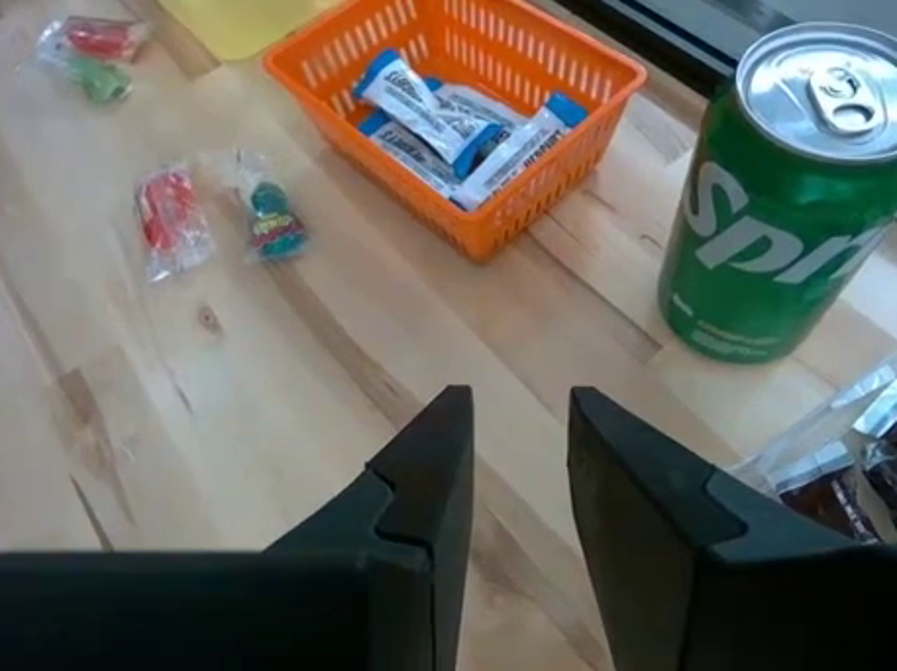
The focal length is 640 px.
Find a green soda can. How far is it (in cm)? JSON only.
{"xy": [815, 152], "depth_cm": 16.6}
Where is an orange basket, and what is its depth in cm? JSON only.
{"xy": [474, 40], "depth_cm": 34.6}
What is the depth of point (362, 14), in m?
0.331
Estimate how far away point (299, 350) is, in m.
0.294
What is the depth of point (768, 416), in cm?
25.6
